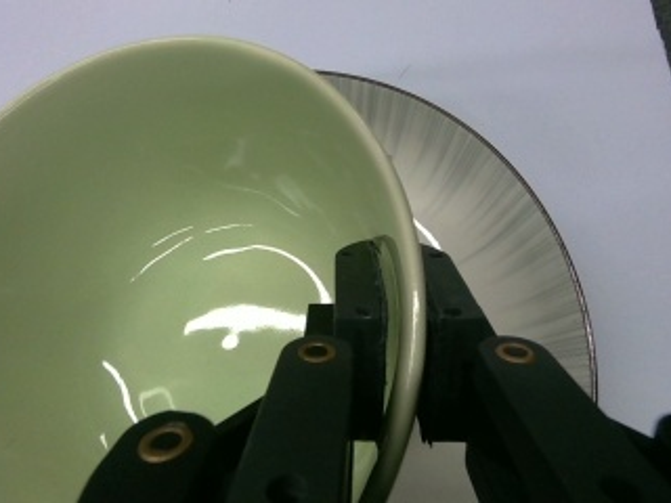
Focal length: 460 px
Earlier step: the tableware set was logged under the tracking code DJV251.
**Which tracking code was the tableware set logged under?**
The tableware set was logged under DJV251.

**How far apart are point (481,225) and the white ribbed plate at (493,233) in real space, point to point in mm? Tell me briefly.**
Roughly 5 mm in a straight line.

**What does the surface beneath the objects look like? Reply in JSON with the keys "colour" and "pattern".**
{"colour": "white with a pale lavender tint", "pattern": "plain"}

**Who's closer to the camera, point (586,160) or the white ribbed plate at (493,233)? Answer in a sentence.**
The nearer one is the white ribbed plate at (493,233).

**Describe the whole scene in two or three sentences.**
A black gripper is holding the rim of a glossy pale green bowl between its two fingers. Partly hidden behind the bowl is a greyish-white plate with radial streaks and a thin dark rim. Both are seen against a plain, pale surface.

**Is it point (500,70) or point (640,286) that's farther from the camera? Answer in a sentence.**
It would be point (500,70).

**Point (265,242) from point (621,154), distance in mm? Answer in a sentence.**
That's roughly 120 mm.

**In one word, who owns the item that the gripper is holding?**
Unknown

